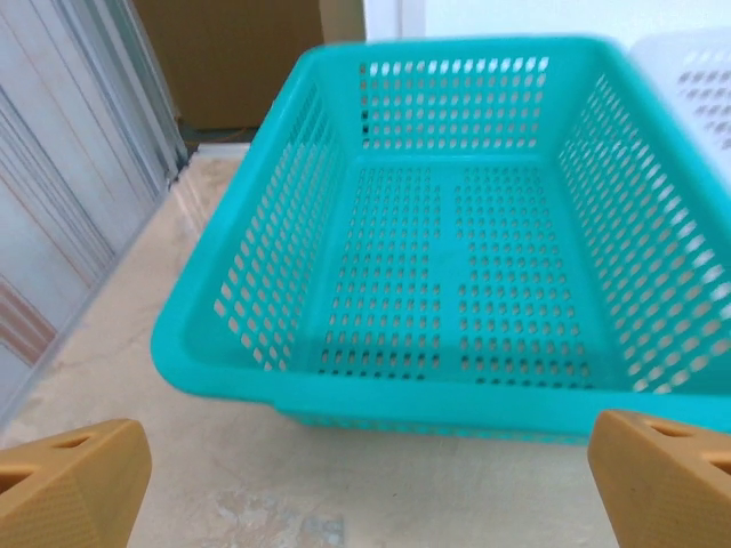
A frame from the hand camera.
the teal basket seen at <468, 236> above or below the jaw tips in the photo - above
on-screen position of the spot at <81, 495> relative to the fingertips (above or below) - below
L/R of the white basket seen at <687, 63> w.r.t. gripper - right
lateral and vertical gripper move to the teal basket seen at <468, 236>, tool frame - right: 8 cm and down: 6 cm
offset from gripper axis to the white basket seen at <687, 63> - right: 26 cm and up: 7 cm
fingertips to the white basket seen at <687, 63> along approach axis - 33 cm
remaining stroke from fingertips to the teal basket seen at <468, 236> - 26 cm
